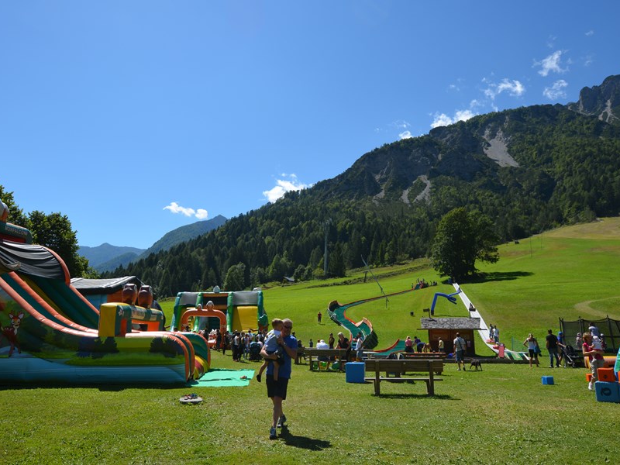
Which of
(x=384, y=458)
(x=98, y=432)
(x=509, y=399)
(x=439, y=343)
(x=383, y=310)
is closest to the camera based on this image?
(x=384, y=458)

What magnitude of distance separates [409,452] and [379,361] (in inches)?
206

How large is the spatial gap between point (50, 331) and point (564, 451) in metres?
12.0

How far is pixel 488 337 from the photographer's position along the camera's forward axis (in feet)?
103

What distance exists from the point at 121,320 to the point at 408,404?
25.9 ft

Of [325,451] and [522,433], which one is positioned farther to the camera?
[522,433]

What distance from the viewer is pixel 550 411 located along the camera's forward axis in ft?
28.7

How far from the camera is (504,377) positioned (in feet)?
52.5

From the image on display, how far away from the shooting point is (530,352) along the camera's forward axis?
68.6 feet

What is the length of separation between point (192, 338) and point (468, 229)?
58073mm

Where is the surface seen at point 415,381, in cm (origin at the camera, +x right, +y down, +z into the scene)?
(319, 454, 1428)

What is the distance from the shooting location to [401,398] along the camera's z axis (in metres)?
10.5

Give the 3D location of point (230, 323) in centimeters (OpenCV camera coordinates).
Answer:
(-622, 712, 3625)

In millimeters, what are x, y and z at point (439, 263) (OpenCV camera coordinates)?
(18682, 4549, 67778)

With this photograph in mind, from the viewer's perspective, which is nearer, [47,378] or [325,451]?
[325,451]

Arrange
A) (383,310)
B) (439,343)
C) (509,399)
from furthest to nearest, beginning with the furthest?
(383,310) > (439,343) > (509,399)

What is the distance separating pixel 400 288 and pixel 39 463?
202 feet

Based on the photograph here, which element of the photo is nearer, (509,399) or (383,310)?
(509,399)

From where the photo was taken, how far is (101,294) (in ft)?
85.6

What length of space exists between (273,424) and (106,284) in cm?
2335

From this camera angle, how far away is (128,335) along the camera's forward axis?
41.2ft

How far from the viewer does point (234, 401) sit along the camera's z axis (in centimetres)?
958

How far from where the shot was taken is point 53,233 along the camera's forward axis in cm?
3557
